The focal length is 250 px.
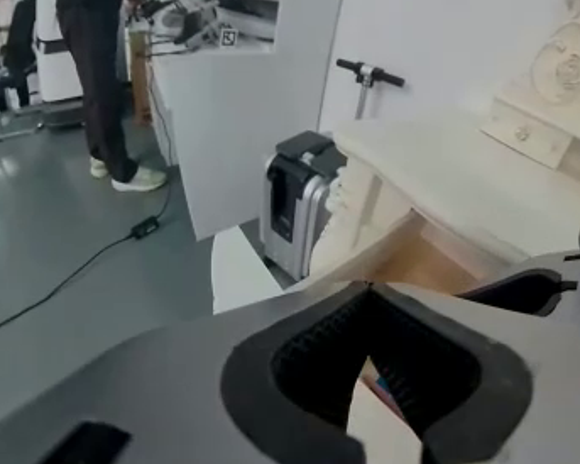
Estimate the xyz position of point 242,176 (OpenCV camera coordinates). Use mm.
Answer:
(-193, -211, 1028)

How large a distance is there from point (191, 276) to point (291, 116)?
0.71 meters

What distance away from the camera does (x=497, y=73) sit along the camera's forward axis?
1.241ft

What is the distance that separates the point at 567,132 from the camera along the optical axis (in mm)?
242

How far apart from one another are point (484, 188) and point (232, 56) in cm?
77.6

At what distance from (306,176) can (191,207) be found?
57.0 centimetres

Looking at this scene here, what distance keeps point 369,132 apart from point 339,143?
0.05 metres

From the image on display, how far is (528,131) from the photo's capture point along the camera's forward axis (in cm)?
29.9

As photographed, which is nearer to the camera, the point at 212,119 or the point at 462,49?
the point at 462,49

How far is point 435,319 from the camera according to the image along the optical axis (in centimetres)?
7.6

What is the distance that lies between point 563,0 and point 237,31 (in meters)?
0.94

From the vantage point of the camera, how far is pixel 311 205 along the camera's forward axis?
0.63m

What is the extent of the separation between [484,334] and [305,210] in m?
0.59

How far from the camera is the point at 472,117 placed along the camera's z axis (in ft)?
1.47

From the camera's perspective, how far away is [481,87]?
0.43 meters

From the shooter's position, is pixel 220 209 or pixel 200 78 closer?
pixel 200 78

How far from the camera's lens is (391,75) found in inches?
23.28

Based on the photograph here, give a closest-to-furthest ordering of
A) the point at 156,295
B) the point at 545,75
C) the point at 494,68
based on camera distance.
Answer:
the point at 545,75, the point at 494,68, the point at 156,295

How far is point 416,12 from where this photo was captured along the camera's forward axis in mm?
469

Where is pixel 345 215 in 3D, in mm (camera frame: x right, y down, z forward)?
(94, -26, 436)

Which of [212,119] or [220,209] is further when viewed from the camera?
[220,209]

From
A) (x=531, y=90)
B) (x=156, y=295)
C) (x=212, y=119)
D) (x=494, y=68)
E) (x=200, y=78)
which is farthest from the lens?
(x=156, y=295)

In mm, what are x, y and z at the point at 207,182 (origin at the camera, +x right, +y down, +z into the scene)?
(-311, -173, 961)
